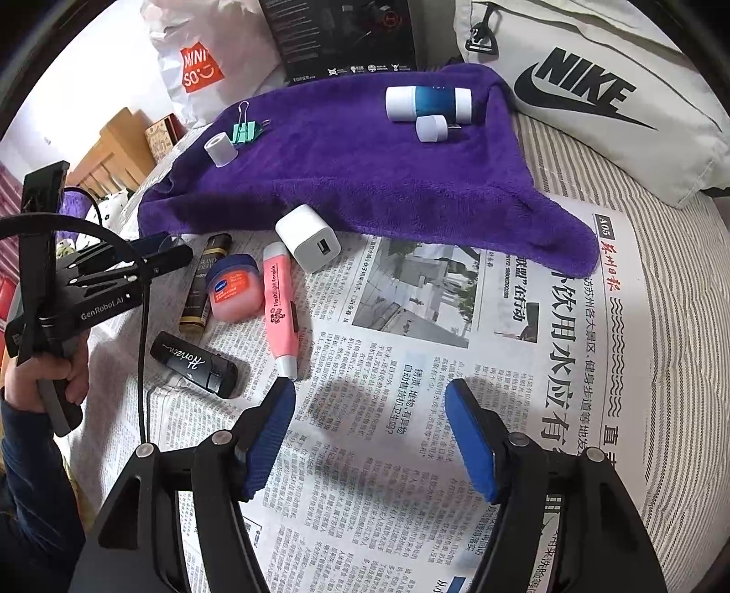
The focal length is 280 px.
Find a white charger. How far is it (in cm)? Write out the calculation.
Position in the image: (308, 237)
Opposite edges: (289, 252), (326, 224)
Apparent size = sqrt((326 - 289)^2 + (252 - 224)^2) = 46 px
Actual size ≈ 2.5 cm
Depth = focal length * actual size / apparent size = 280 * 2.5 / 46 = 15.2 cm
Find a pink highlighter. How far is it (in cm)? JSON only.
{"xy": [279, 311], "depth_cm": 14.4}
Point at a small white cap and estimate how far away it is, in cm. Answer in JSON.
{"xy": [432, 128], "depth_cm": 18.1}
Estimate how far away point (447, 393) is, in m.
0.11
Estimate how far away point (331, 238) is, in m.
0.15
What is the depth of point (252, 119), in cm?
27.8
